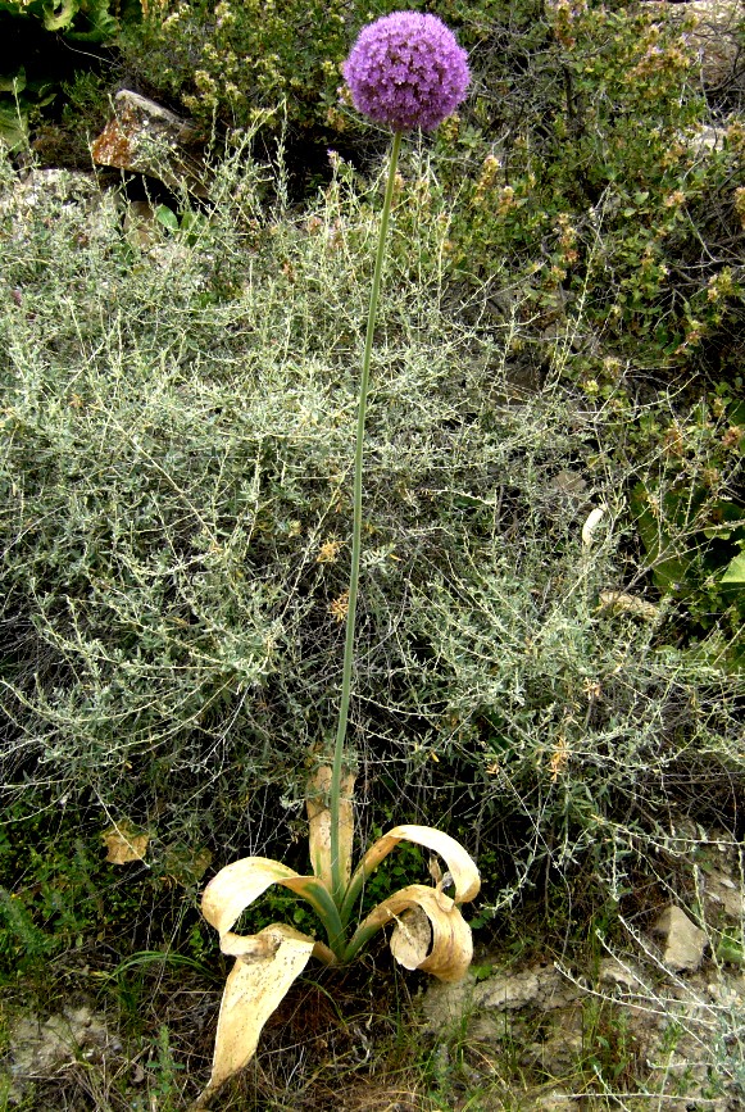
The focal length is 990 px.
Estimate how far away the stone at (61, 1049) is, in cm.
214.8
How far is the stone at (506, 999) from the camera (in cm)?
222.3
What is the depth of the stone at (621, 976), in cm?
224.0
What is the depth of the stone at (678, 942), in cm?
232.6
